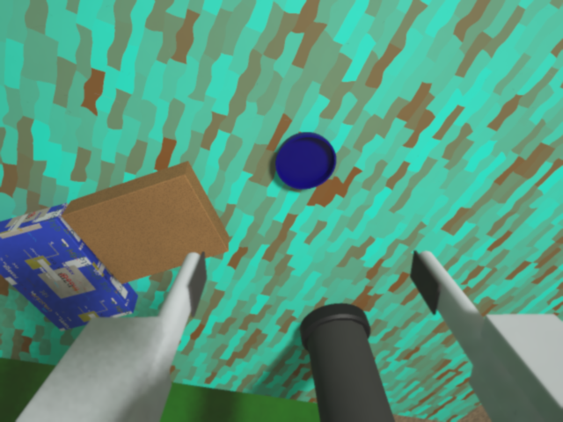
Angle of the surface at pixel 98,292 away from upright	90°
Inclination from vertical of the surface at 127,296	0°
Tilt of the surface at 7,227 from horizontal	90°
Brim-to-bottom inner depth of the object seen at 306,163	7mm
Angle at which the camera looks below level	53°
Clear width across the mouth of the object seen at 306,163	50mm
